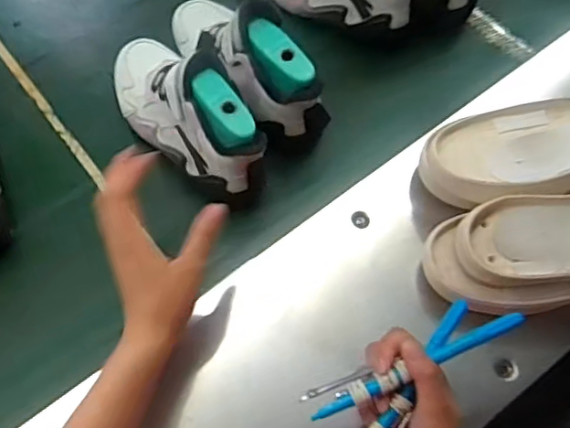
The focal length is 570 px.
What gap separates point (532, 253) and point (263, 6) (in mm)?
320

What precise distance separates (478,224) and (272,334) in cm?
20.1

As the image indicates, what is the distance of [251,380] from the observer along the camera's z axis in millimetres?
472

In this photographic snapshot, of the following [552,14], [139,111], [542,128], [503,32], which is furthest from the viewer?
[552,14]

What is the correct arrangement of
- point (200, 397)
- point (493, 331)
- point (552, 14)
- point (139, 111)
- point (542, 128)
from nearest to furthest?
1. point (493, 331)
2. point (200, 397)
3. point (542, 128)
4. point (139, 111)
5. point (552, 14)

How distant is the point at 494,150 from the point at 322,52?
0.27 metres

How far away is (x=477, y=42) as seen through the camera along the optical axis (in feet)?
2.27

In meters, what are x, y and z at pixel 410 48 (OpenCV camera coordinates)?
(0.151, -0.198, 0.712)

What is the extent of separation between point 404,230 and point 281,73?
0.19m

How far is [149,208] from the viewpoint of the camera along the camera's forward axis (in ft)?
2.01

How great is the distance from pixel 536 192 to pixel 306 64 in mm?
230

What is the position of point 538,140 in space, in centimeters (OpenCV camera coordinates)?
(22.3, -6.4, 52.0)

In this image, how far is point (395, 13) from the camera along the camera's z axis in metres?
0.63

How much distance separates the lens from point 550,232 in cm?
47.9

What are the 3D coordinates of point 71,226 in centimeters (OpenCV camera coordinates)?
(-21.7, 1.3, 56.7)

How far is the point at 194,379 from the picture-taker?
486 millimetres

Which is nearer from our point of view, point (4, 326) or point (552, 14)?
point (4, 326)

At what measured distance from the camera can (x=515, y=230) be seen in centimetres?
48.0

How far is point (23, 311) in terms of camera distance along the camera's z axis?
0.54 metres

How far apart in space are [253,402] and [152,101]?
31.6 cm

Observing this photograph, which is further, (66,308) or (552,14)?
(552,14)

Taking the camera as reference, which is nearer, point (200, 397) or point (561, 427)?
point (200, 397)

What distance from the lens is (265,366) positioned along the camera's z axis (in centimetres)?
47.8
